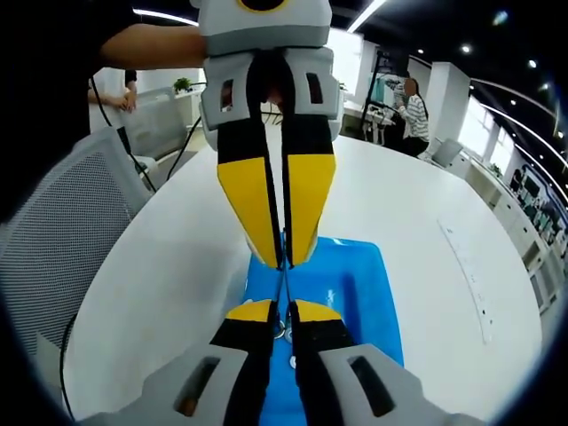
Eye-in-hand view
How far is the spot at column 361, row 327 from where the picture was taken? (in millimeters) About 150 mm.
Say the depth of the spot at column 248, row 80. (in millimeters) About 83 mm.
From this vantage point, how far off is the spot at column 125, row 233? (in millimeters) About 202 mm.
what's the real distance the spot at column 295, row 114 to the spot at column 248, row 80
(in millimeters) About 38 mm.
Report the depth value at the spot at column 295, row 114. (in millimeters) About 78 mm.
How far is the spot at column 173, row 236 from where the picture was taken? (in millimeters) About 216 mm.
